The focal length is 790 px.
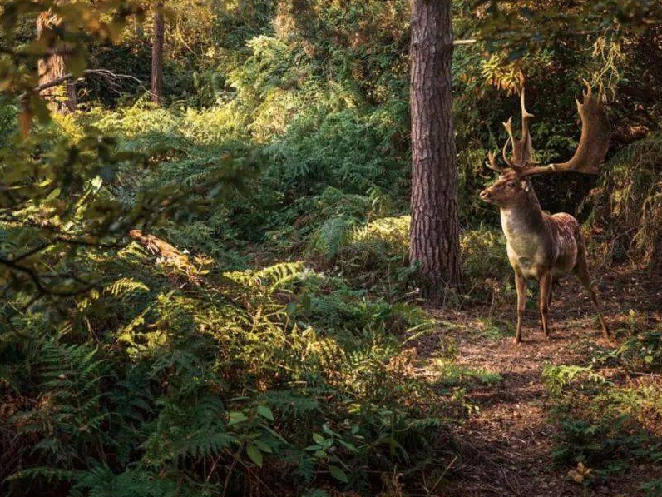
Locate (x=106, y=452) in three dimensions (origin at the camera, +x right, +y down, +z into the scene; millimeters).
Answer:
(-1325, 1205, 4696)

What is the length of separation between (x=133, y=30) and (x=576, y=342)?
15.1m

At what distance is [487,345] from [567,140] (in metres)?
4.54

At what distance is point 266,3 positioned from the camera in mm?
21746

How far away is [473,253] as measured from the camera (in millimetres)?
9464

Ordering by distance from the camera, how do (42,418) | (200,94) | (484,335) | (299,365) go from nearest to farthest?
(42,418)
(299,365)
(484,335)
(200,94)

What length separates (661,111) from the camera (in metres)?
10.4

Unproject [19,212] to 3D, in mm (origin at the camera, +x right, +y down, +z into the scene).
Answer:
(-2361, -271, 6013)

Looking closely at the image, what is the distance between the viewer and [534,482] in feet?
17.3

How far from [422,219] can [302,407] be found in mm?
4257

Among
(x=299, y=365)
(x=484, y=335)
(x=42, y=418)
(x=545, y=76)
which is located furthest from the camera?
(x=545, y=76)

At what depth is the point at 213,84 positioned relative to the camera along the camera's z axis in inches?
776

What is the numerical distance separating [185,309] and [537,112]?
7304 mm

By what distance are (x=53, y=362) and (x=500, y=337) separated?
444 centimetres

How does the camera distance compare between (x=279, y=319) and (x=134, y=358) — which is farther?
(x=279, y=319)

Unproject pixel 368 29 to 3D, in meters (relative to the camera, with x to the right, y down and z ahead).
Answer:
(0.72, -4.14, 14.91)

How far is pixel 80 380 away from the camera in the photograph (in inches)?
189

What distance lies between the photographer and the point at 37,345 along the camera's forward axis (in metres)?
4.96

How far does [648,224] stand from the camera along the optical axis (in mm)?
9162

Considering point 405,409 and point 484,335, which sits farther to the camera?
point 484,335

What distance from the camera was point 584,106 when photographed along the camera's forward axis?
318 inches

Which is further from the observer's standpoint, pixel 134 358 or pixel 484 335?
pixel 484 335

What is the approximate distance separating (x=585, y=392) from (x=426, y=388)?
57.9 inches
